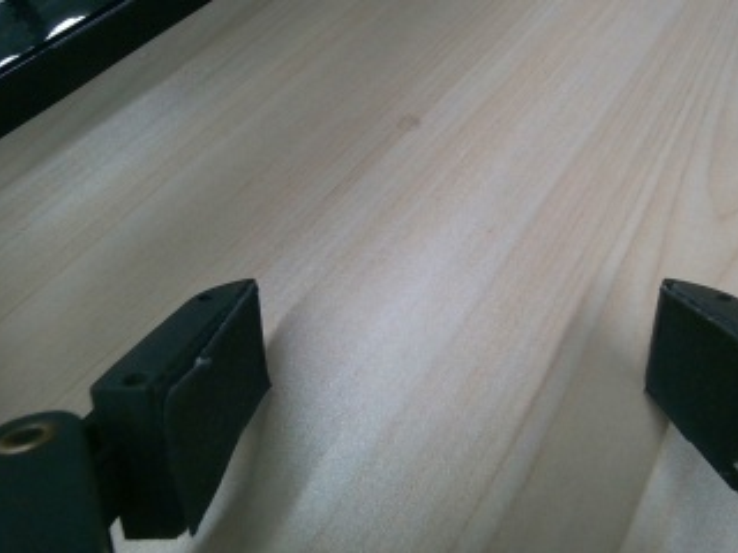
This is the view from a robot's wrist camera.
whats closer to the camera the point at x=467, y=61 or the point at x=446, y=275 That's the point at x=446, y=275.
I need the actual distance from the point at x=234, y=125 to the point at x=388, y=441, not the on-screen one. [inches] Just about 3.7 inches.
Along the viewing direction, how far away is the point at x=234, y=125? [inches] About 5.5 inches.
Let me check the distance from the point at x=649, y=95 to the point at x=467, y=61. [inches] approx 2.1 inches
From this vantage point, how far off is the point at x=388, y=441? [inches] It's roughly 3.8 inches from the lens.
The point at x=639, y=176 is how far from the camera? [inches] Somewhere near 4.9 inches.
